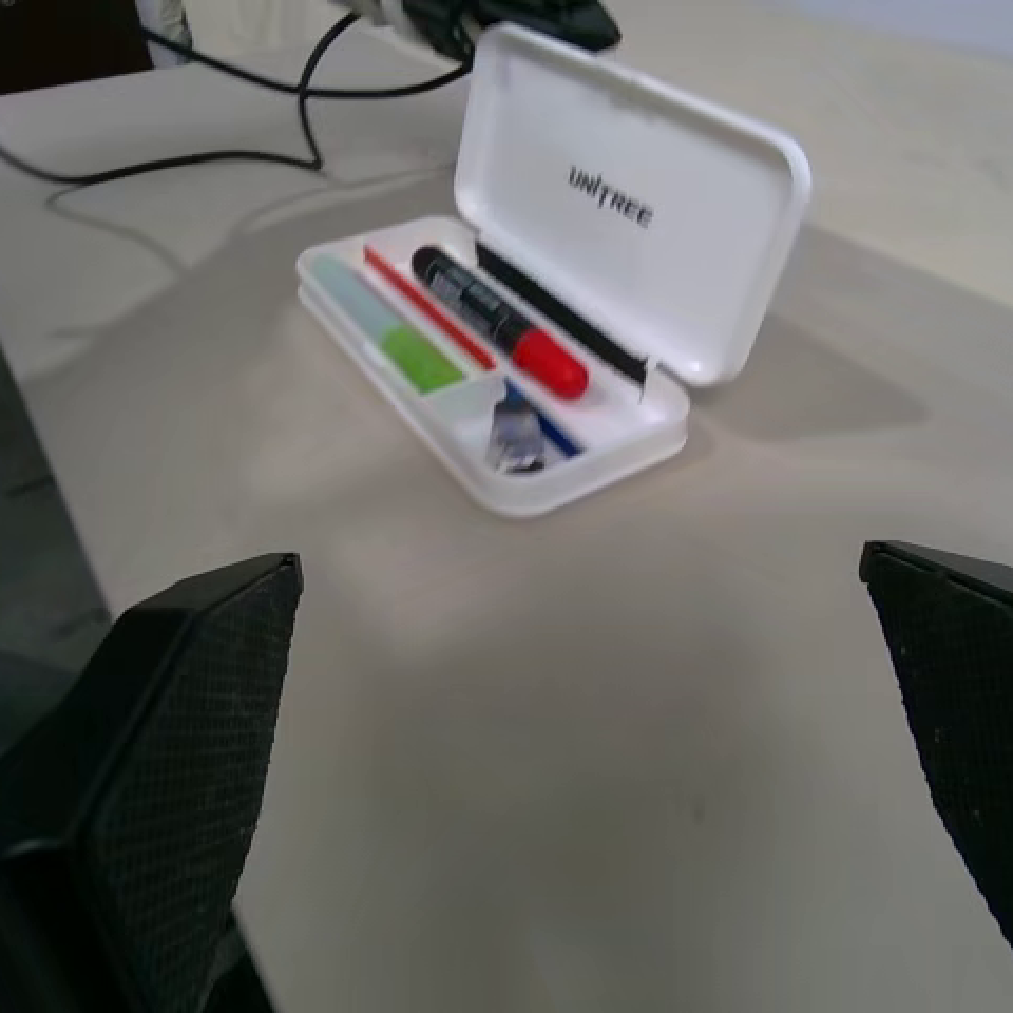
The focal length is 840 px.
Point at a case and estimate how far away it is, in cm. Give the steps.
Location: (648, 205)
Edges: (420, 437), (701, 99)
Span in the image = √((701 - 420)² + (437 - 99)²) = 440 px
Physical span ≈ 15.2 cm
Depth = focal length × physical span / span in the image = 840 × 15.2 / 440 = 29.0 cm
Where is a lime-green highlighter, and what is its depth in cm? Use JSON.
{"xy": [418, 359], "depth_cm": 32.8}
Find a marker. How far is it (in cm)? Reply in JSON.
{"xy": [456, 290], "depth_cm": 35.9}
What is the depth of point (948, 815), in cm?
8.4
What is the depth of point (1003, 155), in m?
0.518
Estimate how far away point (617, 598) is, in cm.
25.3
